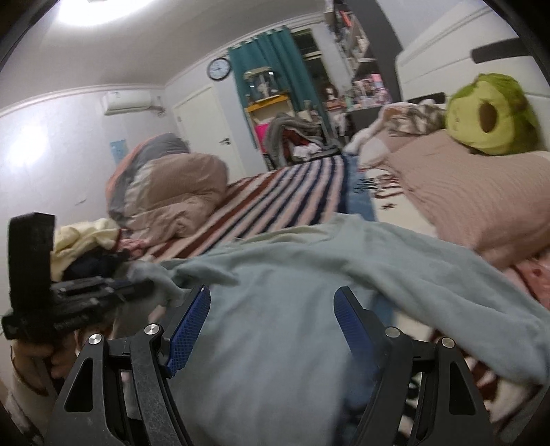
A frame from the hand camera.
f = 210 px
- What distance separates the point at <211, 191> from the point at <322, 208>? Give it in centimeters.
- 53.9 cm
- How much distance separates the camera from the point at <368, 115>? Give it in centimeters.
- 120.2 cm
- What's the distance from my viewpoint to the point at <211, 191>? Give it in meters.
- 0.900 m
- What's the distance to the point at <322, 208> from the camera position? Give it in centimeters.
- 56.5 cm
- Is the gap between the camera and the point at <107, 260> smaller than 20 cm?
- no
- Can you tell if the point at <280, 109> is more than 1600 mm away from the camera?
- yes
